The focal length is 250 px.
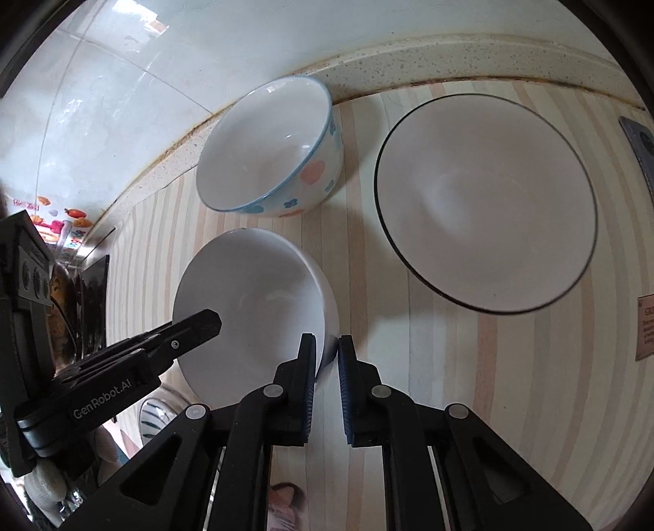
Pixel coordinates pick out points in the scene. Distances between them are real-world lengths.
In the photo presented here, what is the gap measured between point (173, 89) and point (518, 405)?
359 millimetres

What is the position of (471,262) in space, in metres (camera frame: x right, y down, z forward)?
(0.084, -0.008, 0.131)

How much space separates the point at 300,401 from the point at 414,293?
0.321ft

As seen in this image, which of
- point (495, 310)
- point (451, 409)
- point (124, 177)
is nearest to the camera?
point (451, 409)

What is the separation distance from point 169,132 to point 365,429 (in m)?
0.32

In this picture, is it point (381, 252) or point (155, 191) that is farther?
point (155, 191)

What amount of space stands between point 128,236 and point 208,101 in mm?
315

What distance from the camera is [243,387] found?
151 mm

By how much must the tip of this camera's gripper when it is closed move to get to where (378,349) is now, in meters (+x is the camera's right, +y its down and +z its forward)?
(0.031, 0.009, 0.019)

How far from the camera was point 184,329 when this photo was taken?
0.12 meters

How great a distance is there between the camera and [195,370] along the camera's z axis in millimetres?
141

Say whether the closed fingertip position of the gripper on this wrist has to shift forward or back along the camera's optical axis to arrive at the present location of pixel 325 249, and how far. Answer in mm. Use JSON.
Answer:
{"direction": "forward", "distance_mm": 44}

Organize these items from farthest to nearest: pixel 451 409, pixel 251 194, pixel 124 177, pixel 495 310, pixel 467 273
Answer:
pixel 124 177 > pixel 251 194 > pixel 467 273 > pixel 495 310 > pixel 451 409

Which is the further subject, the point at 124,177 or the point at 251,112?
the point at 124,177

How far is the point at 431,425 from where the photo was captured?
0.201 ft

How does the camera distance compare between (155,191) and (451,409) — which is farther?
(155,191)

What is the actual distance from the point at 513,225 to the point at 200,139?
294mm

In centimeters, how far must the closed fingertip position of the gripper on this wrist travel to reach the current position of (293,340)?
4.4

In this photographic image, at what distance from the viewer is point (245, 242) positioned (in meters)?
0.14

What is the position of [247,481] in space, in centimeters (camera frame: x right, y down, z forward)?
(-1.7, 4.4, 3.9)

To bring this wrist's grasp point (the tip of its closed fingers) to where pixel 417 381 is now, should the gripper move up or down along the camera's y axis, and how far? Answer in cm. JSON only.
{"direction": "down", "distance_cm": 2.7}

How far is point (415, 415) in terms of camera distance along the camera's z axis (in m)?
0.06

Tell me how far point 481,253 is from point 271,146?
0.19 m

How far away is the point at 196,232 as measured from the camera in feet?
0.80

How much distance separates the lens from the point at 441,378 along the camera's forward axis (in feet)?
0.42

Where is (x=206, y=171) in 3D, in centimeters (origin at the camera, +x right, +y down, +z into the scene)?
(-9.3, -8.1, 16.9)

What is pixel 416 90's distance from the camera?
0.16m
